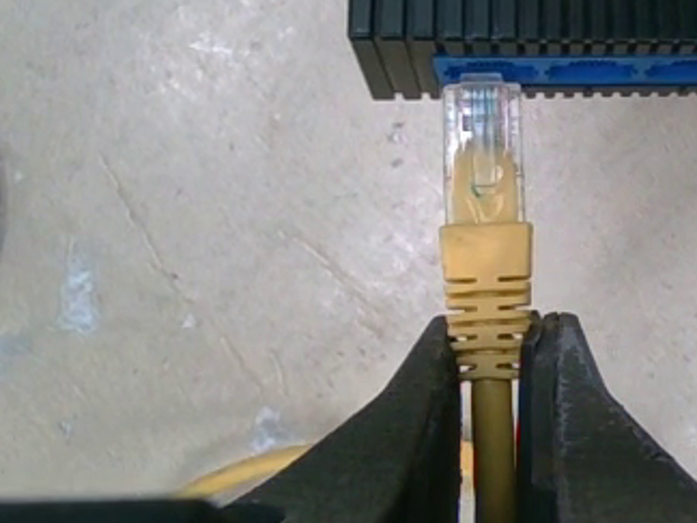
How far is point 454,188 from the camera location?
0.13 metres

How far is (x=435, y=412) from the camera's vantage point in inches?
4.16

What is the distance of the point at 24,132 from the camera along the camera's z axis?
28.7cm

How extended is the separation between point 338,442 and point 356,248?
0.544 feet

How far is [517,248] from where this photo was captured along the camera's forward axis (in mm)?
129

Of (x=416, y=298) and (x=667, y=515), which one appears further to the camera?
(x=416, y=298)

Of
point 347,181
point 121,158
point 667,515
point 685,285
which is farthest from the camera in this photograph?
point 121,158

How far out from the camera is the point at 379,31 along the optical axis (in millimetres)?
124

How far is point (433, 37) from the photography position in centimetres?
12.1

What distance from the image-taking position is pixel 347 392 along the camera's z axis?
276mm

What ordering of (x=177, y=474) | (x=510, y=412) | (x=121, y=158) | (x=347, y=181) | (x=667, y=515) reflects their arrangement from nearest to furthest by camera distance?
1. (x=667, y=515)
2. (x=510, y=412)
3. (x=347, y=181)
4. (x=121, y=158)
5. (x=177, y=474)

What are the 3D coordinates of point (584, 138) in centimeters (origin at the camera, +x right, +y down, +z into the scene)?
(6.1, -3.2, 23.5)

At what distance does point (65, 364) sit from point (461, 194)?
0.660ft

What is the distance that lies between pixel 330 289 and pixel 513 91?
14.5 cm

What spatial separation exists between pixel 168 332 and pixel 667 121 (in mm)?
156

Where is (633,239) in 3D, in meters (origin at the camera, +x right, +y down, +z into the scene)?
(0.075, -0.005, 0.237)

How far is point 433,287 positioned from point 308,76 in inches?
2.63

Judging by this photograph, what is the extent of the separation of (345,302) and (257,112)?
0.190 feet

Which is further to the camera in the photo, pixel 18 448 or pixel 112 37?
pixel 18 448

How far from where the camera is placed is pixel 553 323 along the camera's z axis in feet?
0.47

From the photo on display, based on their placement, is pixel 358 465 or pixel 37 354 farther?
pixel 37 354

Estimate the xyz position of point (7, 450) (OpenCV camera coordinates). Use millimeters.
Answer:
(-100, 56, 318)

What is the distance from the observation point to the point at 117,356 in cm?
29.7
